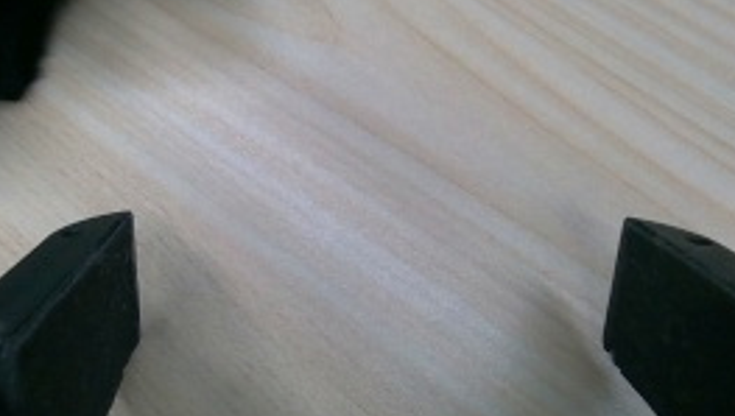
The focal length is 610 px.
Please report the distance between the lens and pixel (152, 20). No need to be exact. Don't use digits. Thirteen centimetres
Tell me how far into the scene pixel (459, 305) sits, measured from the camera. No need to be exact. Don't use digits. Eleven centimetres
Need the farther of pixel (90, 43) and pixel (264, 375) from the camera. Pixel (90, 43)
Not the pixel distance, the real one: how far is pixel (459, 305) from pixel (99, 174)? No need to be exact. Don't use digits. Seven centimetres
